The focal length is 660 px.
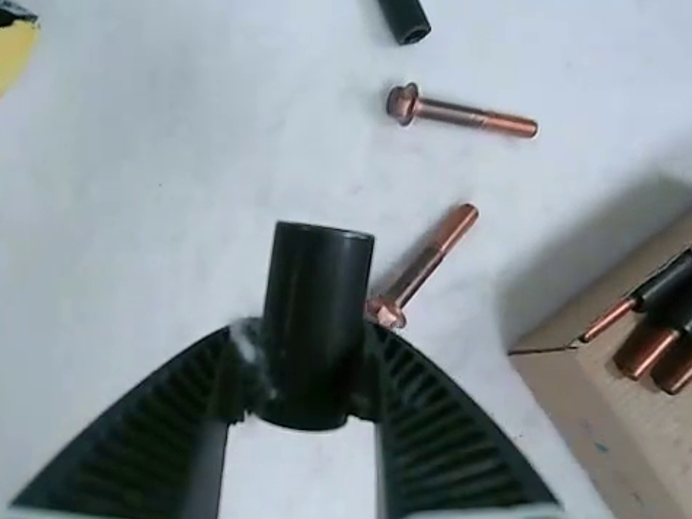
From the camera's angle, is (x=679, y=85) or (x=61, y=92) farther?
(x=679, y=85)

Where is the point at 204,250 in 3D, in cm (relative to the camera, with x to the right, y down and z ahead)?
(-6.0, -0.4, 27.6)

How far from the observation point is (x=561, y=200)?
0.308 m

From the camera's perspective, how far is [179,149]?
11.12 inches

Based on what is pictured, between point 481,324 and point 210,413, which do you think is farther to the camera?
point 481,324

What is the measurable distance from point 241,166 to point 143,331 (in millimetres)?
81

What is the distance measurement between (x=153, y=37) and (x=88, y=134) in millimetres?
54

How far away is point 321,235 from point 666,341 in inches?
9.02

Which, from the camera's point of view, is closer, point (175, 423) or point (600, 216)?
point (175, 423)

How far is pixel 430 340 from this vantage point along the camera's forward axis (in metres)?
0.287

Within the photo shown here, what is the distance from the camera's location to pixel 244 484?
0.263m

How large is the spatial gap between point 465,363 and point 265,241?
0.101 metres

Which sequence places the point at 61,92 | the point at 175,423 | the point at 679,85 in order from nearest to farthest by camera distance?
the point at 175,423 < the point at 61,92 < the point at 679,85

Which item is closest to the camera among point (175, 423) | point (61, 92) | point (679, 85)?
point (175, 423)

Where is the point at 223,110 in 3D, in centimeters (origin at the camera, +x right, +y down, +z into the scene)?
(-5.5, -6.7, 29.0)

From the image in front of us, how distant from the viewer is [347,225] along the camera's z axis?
0.289 metres

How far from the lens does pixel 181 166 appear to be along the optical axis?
281 mm

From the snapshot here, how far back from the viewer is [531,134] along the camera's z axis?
0.305m

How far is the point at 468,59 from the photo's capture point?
1.028 feet

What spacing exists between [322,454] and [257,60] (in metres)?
0.175

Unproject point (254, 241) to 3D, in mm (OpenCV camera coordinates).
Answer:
(-39, -8, 281)

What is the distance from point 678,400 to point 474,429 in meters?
0.237

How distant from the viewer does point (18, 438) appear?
248 millimetres
